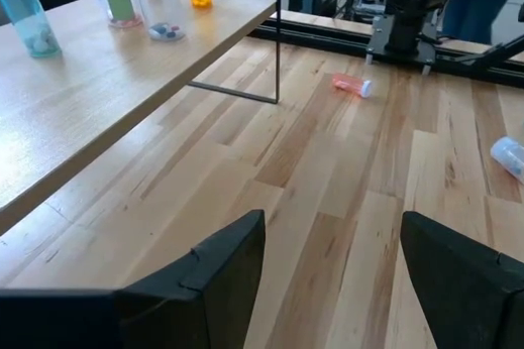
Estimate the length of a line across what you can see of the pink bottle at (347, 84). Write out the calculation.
Actual span ~ 6.6 cm
Opposite edges: (332, 80), (370, 90)
Span in the image = sqrt((370 - 332)**2 + (90 - 80)**2) = 39 px
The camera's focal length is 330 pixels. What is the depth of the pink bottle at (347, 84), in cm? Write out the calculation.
Depth = focal length * actual span / span in the image = 330 * 6.6 / 39 = 55.8 cm
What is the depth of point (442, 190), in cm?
38.1
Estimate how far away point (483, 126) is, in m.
0.481
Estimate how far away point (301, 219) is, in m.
0.339
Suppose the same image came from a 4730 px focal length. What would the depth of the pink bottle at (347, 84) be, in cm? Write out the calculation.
Depth = focal length * actual span / span in the image = 4730 * 6.6 / 39 = 800.5 cm
